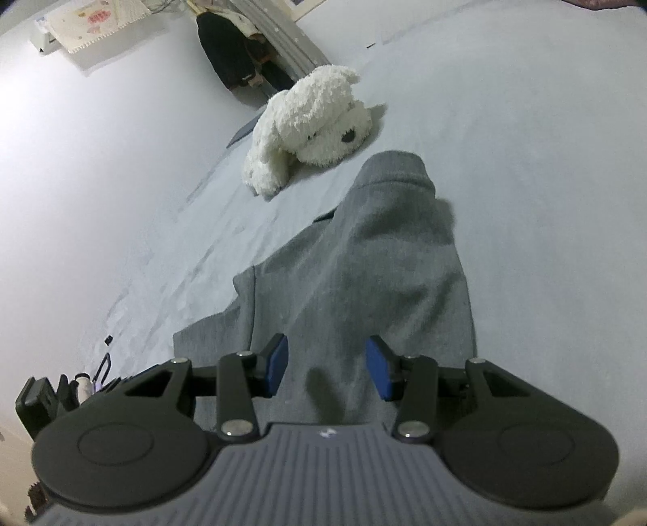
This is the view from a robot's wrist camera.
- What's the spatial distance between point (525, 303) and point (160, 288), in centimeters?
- about 62.8 centimeters
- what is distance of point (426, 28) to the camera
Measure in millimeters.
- about 698 millimeters
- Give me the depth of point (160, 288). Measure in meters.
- about 0.565 meters
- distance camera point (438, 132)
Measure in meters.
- about 0.271 meters
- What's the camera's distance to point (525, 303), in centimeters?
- about 12.4 centimeters
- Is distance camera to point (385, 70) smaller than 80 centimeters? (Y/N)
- Y
